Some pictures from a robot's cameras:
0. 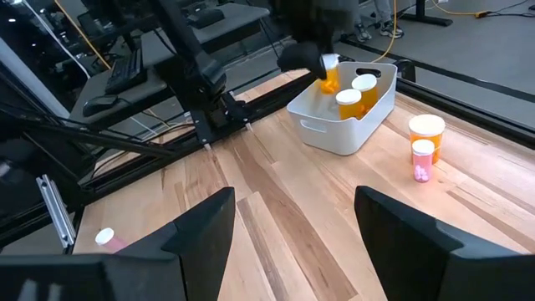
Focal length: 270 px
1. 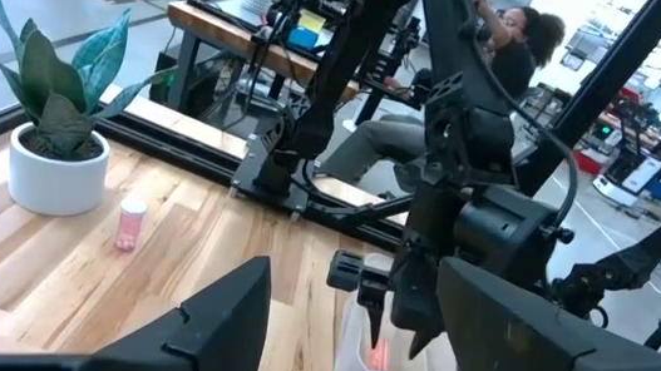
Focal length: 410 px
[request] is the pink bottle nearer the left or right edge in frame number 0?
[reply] right
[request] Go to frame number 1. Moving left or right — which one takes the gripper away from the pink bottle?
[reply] right
